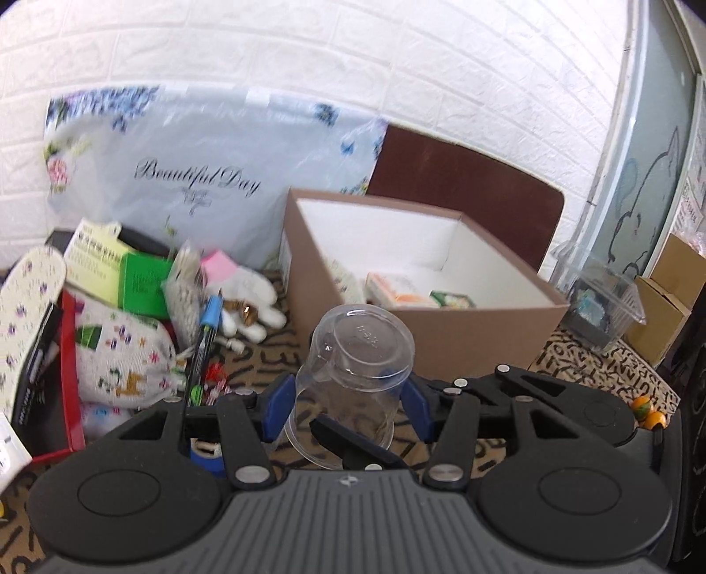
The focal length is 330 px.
[request] distance camera the green box at (144, 283)
In centimetres, please. No need to be exact.
[reply] The depth is 27 cm.
[request] The blue-capped marker at (205, 340) farther than the printed cloth pouch at (119, 358) by? In centimetres, please. No need to be exact.
[reply] Around 8 cm, I think.
[request] Estimate depth: the red tray at (71, 375). In centimetres, please. No need to be exact.
[reply] I'd estimate 17 cm.
